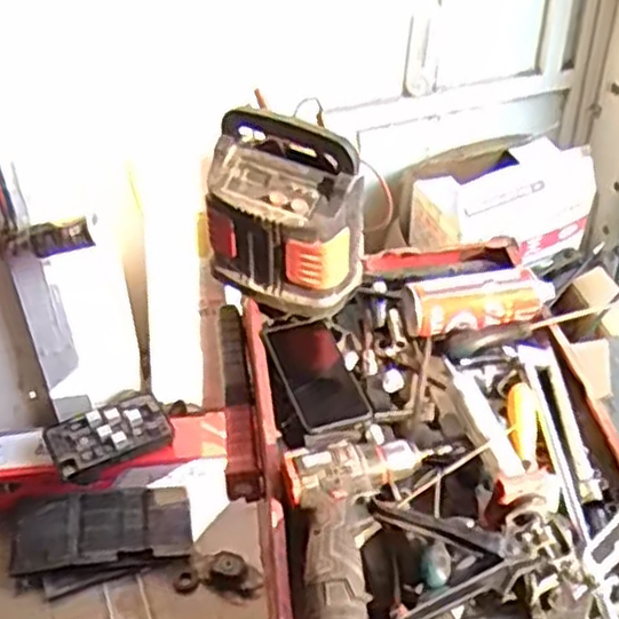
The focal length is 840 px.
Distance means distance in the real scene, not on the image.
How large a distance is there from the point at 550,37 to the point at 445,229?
0.616 m

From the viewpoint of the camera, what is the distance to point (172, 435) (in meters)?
1.696

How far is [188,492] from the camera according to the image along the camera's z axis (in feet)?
5.715

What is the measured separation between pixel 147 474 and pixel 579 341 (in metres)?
0.952

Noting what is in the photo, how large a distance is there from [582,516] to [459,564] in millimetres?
139

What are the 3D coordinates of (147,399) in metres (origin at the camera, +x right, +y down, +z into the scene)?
(-0.336, 0.187, 1.733)

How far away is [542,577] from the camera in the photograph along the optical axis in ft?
2.436

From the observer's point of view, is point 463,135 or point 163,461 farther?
point 463,135

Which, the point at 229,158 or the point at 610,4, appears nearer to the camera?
the point at 229,158

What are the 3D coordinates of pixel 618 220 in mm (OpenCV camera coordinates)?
(782, -226, 2128)

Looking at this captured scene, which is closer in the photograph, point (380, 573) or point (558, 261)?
point (380, 573)

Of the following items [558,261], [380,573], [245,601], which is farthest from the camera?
[558,261]

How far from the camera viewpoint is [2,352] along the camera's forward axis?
1630mm

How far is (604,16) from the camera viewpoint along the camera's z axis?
2.052 meters

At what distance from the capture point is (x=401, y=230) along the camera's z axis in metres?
2.010

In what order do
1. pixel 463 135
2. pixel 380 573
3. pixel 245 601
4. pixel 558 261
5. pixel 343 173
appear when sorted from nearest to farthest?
pixel 380 573 → pixel 343 173 → pixel 245 601 → pixel 558 261 → pixel 463 135

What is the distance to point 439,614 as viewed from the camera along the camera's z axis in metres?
0.734

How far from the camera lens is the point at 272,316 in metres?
1.069

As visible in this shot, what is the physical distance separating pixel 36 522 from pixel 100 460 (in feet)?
0.633

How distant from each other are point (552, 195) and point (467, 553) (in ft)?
3.891

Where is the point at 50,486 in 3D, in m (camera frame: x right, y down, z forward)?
(-0.520, 0.356, 1.681)

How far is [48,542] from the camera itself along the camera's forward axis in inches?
64.61

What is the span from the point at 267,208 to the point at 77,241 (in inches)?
22.84
